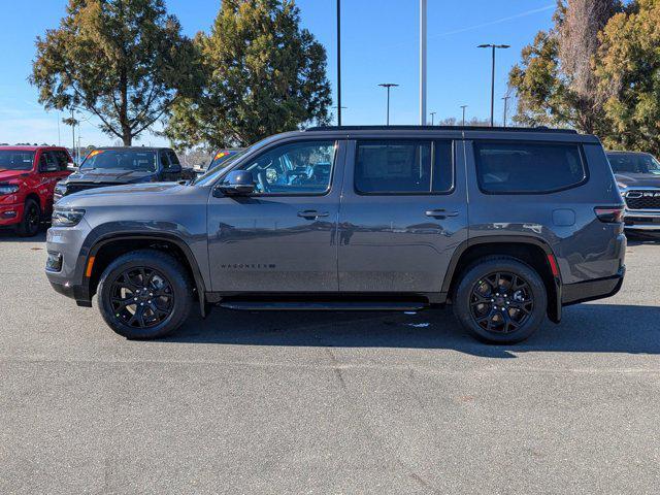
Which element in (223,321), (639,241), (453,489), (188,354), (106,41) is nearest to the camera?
(453,489)

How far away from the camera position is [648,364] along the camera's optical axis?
5.07 meters

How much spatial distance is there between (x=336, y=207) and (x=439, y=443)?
7.71 feet

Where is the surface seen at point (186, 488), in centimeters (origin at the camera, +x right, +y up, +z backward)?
(-72, -120, -313)

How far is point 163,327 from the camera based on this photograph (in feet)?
18.3

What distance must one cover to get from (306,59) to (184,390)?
29885 mm

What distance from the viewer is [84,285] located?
18.2 ft

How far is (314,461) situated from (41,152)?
12.6m

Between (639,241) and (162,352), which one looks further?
(639,241)

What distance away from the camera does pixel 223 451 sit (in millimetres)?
3518

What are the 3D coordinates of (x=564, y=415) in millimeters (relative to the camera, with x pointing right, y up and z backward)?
(1505, -1075, -4031)

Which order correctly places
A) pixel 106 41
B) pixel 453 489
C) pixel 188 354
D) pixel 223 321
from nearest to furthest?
pixel 453 489 < pixel 188 354 < pixel 223 321 < pixel 106 41

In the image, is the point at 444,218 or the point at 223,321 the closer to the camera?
the point at 444,218

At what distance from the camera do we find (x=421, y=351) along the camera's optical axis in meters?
5.39

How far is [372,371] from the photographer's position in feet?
15.9

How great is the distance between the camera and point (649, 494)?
10.1 feet

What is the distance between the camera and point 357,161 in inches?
216

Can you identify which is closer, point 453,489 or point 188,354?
point 453,489

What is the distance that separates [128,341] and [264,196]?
1783 millimetres

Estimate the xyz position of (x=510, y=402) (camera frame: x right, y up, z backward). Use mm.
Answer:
(1219, -1046, -4234)

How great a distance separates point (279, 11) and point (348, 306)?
92.9ft

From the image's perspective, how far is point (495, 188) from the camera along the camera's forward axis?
18.0ft

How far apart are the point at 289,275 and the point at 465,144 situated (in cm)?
193
